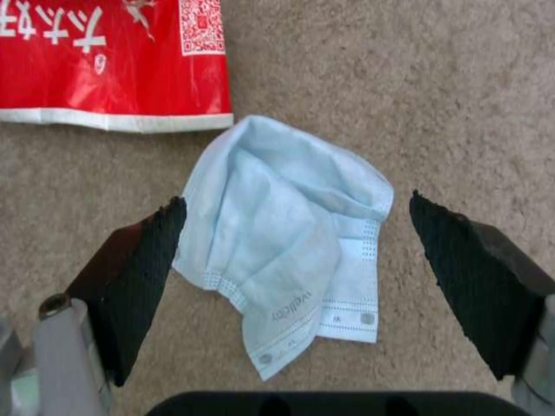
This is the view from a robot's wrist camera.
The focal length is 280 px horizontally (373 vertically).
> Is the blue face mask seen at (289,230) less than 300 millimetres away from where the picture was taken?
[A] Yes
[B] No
A
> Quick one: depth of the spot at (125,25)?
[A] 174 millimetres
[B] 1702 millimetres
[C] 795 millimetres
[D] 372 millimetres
A
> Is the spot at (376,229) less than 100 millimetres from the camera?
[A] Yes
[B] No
B
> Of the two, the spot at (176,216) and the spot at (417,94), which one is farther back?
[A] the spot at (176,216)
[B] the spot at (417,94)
B
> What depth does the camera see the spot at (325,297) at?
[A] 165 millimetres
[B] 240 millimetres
A
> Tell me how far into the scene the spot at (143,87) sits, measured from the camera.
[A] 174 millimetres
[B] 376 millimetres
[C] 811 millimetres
A
